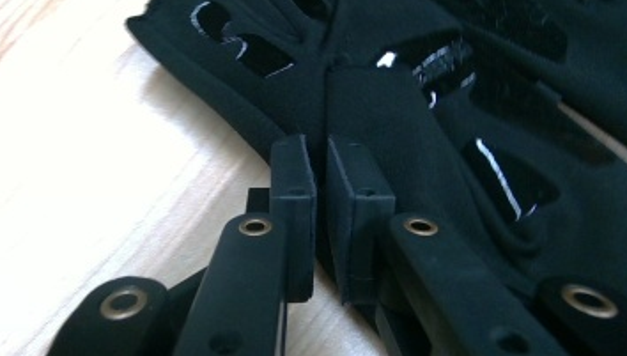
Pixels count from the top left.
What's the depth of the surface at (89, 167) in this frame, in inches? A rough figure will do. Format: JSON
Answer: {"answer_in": 4}
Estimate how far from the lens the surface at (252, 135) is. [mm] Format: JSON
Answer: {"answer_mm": 105}
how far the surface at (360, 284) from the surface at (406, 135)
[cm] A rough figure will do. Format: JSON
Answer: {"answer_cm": 5}
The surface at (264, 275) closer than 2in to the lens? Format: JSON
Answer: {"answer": false}
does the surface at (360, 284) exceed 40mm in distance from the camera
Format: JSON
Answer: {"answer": true}
